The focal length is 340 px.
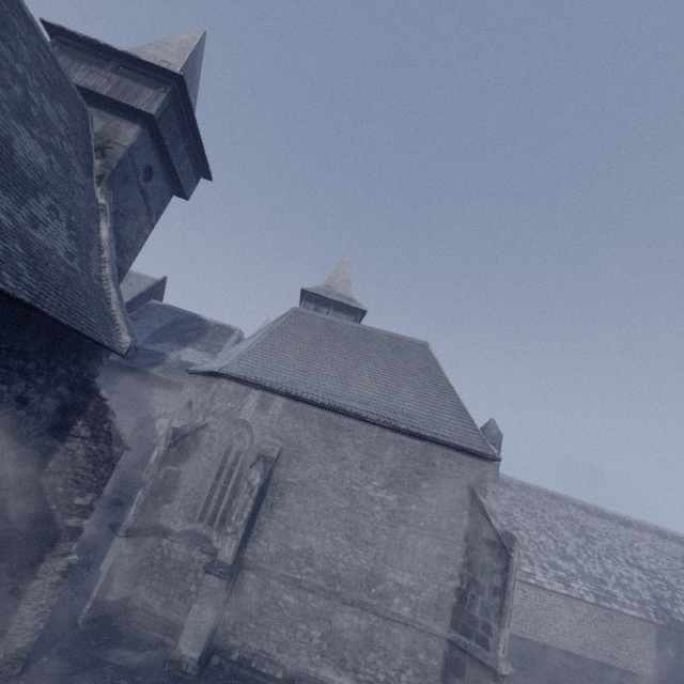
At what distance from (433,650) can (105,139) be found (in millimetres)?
17500

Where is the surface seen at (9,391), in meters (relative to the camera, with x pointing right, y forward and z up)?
(-6.15, 6.32, -0.92)

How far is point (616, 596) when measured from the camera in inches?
847

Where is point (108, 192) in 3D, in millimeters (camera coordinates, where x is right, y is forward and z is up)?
(-6839, 10016, 4366)

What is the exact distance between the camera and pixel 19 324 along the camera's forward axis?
6.08 meters

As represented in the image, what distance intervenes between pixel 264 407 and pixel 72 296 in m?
6.71

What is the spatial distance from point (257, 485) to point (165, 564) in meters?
3.84

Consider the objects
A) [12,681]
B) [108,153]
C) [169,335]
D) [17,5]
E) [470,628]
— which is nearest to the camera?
[12,681]

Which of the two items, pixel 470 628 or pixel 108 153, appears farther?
pixel 108 153

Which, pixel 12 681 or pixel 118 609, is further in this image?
pixel 118 609

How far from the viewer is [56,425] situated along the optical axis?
771 centimetres

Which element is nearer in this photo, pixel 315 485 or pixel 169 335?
pixel 315 485

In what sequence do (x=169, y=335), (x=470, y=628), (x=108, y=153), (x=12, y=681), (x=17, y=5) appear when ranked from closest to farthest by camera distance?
(x=12, y=681) < (x=17, y=5) < (x=470, y=628) < (x=108, y=153) < (x=169, y=335)

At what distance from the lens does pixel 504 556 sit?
9617 millimetres

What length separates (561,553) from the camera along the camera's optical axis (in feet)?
76.3

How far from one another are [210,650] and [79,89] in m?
16.6

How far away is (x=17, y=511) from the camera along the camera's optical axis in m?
7.27

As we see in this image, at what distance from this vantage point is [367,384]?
1328cm

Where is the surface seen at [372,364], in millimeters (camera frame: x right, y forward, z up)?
(1275, 14312, -962)

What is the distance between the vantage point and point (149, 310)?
20.8 m

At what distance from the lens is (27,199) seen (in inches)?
259

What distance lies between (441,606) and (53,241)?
13.6 m

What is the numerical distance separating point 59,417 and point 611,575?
31965 millimetres
